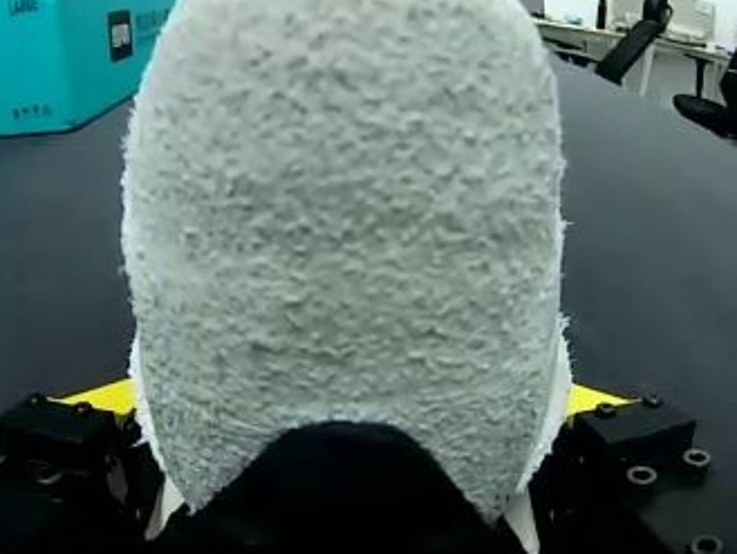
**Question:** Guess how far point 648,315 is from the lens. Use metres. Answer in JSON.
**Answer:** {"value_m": 0.180}

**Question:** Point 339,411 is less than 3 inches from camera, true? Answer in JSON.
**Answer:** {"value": true}

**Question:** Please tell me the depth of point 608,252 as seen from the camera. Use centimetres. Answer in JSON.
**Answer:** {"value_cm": 22.2}

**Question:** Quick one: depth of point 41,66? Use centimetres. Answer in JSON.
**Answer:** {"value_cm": 32.9}

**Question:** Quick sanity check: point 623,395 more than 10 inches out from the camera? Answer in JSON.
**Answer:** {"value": false}

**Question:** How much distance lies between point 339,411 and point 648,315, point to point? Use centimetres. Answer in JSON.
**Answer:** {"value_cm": 17.1}

